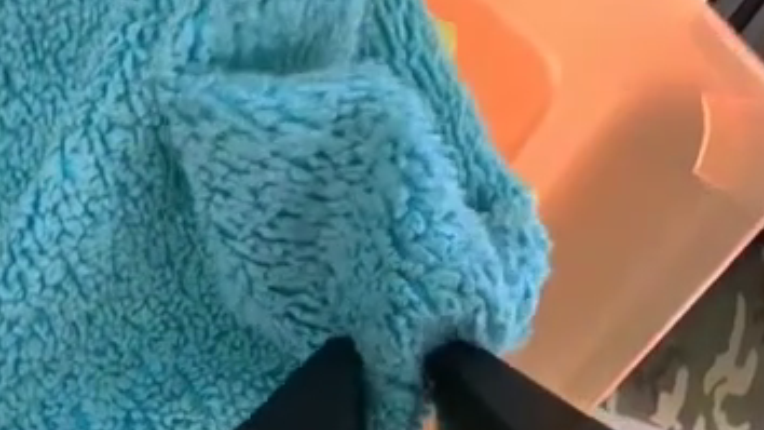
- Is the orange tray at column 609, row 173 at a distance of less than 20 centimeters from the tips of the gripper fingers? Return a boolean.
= true
